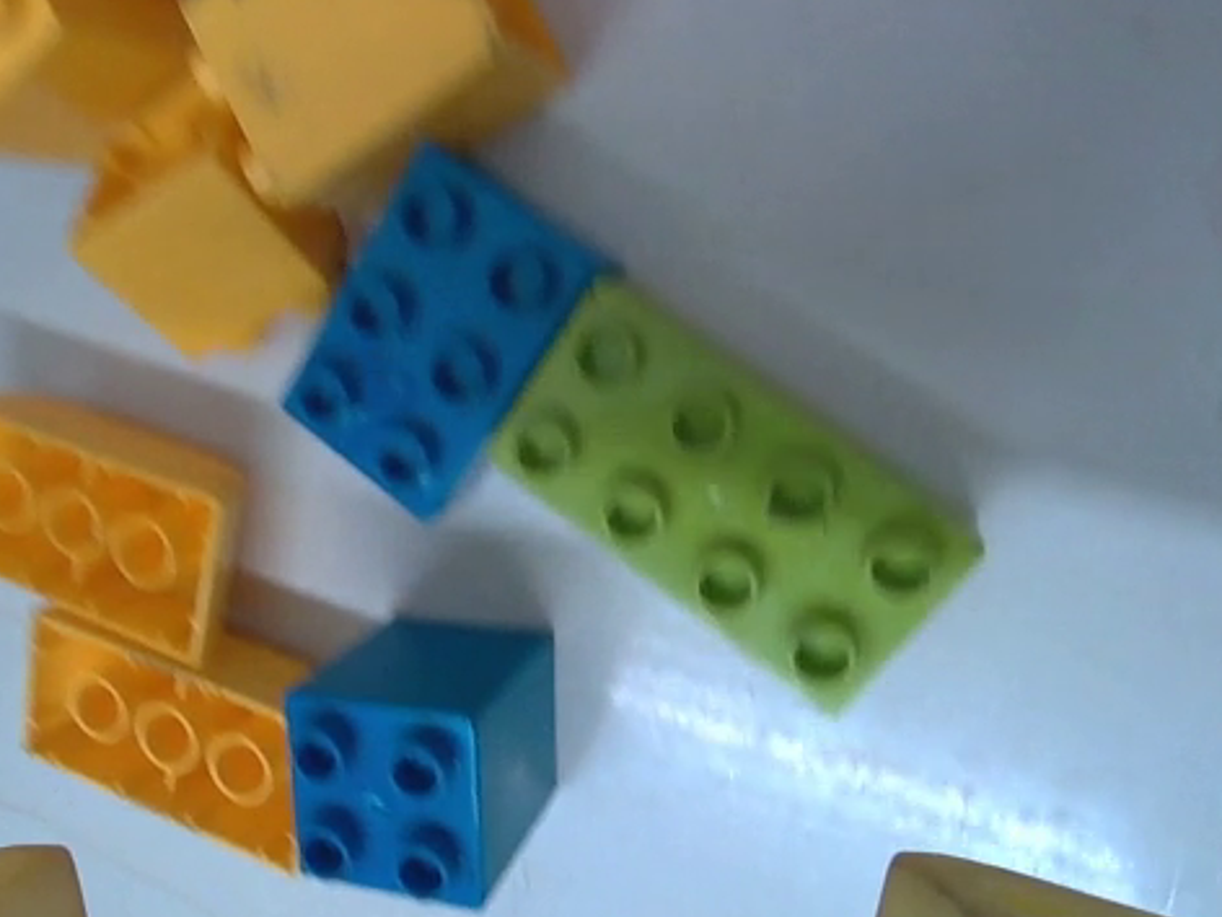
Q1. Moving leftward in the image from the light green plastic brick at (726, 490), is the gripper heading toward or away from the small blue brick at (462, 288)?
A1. Toward.

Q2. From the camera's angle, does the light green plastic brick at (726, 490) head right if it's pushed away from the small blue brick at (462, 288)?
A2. Yes.

